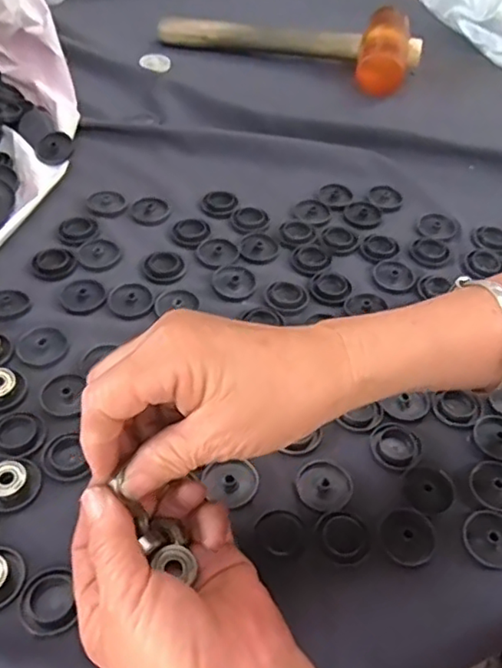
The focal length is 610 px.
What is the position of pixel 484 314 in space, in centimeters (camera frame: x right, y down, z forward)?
(10.9, -0.9, 28.1)

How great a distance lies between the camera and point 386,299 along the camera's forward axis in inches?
18.75

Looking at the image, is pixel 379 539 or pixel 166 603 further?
pixel 379 539

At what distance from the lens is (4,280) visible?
47.4cm

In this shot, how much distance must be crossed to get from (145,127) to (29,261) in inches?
8.08

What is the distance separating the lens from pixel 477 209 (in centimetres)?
55.7

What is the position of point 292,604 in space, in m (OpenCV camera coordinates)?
(0.022, 0.146, 0.326)

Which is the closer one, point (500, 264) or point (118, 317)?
point (118, 317)

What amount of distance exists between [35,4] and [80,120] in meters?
0.102

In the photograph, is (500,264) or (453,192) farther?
(453,192)

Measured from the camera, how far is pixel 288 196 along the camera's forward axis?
1.841 ft

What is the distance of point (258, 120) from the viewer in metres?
0.618

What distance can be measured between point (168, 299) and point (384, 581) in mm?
254

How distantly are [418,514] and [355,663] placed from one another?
90 millimetres

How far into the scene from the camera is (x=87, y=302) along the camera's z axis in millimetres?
466

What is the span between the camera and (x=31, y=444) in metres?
0.383

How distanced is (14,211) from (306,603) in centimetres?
38.4

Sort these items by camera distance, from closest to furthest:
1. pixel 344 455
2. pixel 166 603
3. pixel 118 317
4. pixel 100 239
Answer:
pixel 166 603 < pixel 344 455 < pixel 118 317 < pixel 100 239

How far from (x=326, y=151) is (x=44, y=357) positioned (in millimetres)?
338

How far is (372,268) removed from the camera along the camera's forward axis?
1.640ft

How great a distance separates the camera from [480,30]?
78.1 centimetres

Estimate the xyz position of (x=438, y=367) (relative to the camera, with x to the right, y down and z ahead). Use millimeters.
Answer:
(84, 15, 272)

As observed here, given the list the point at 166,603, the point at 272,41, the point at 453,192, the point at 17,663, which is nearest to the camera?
the point at 166,603
